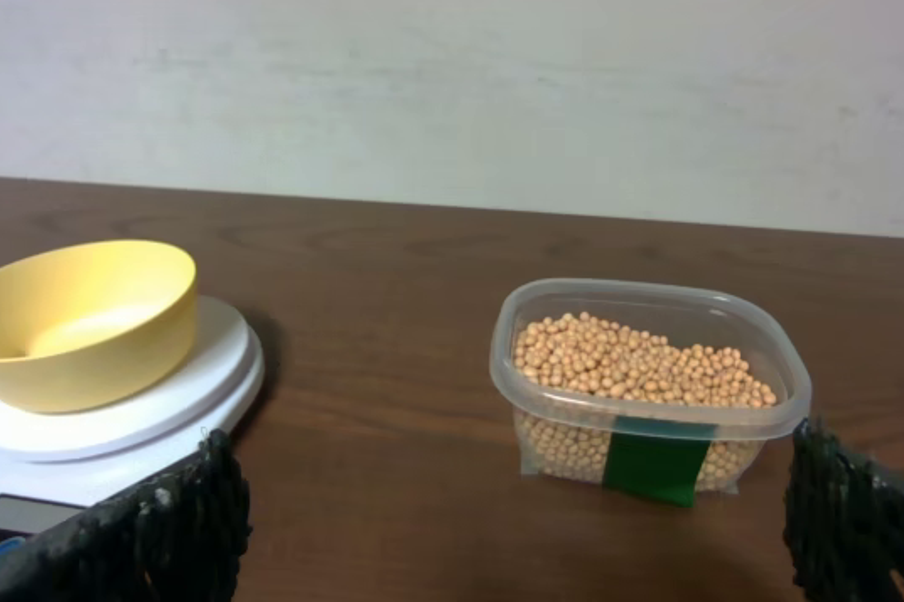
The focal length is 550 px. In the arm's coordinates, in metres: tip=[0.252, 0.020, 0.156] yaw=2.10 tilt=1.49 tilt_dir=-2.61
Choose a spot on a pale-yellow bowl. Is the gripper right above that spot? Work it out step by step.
Pale-yellow bowl: pixel (85, 309)
Going straight down, the gripper lands: below the picture
Error right in the picture ≈ -0.256 m
Error up in the picture ≈ 0.216 m
Picture right, in the arm's axes = (cos(yaw), sin(yaw)) = (cos(2.10), sin(2.10)) = (-0.505, 0.863)
Picture up, in the arm's axes = (-sin(yaw), cos(yaw)) = (-0.863, -0.505)
Move = error right × picture right + error up × picture up = -0.256 × (-0.505, 0.863) + 0.216 × (-0.863, -0.505) = (-0.057, -0.330) m
New position = tip + move = (0.252, 0.020) + (-0.057, -0.330) = (0.195, -0.310) m
Distance to move = √((-0.057)² + (-0.330)²) = 0.335 m
Lined up (within 0.02 m)? 0.335 ≥ 0.02, so no
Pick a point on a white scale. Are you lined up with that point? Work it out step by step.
White scale: pixel (56, 461)
Going straight down, the gripper lands: below the picture
Error right in the picture ≈ -0.220 m
Error up in the picture ≈ 0.125 m
Picture right, in the arm's axes = (cos(yaw), sin(yaw)) = (cos(2.10), sin(2.10)) = (-0.505, 0.863)
Picture up, in the arm's axes = (-sin(yaw), cos(yaw)) = (-0.863, -0.505)
Move = error right × picture right + error up × picture up = -0.220 × (-0.505, 0.863) + 0.125 × (-0.863, -0.505) = (0.003, -0.253) m
New position = tip + move = (0.252, 0.020) + (0.003, -0.253) = (0.255, -0.233) m
Distance to move = √(0.003² + (-0.253)²) = 0.253 m
Lined up (within 0.02 m)? 0.253 ≥ 0.02, so no
